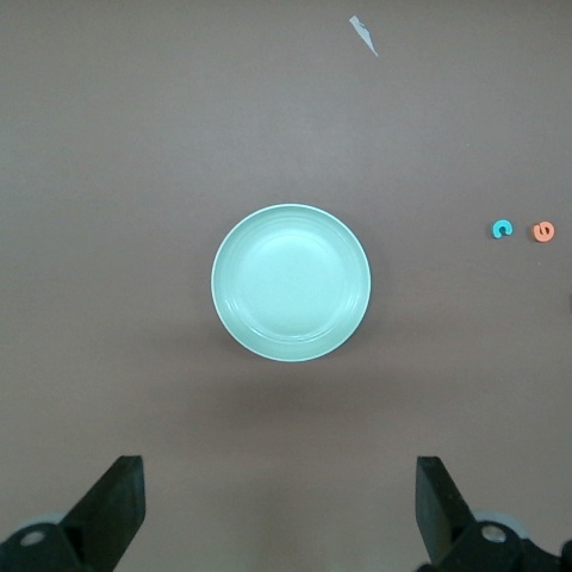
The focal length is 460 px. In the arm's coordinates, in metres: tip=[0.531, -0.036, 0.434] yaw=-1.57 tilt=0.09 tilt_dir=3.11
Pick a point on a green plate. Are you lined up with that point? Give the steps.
Green plate: at (291, 281)
Spot straight below the gripper: (302, 279)
Error right in the picture ≈ -0.015 m
Error up in the picture ≈ -0.003 m
Picture right, in the arm's axes = (cos(yaw), sin(yaw)) = (cos(-1.57), sin(-1.57)) = (0.001, -1.000)
Picture up, in the arm's axes = (-sin(yaw), cos(yaw)) = (1.000, 0.001)
Move = error right × picture right + error up × picture up = -0.015 × (0.001, -1.000) + (-0.003) × (1.000, 0.001) = (-0.003, 0.015) m
Target = tip + move = (0.531, -0.036) + (-0.003, 0.015) = (0.528, -0.021) m
Length of the move = √((-0.003)² + 0.015²) = 0.015 m
Lined up (within 0.02 m)? 0.015 < 0.02, so yes
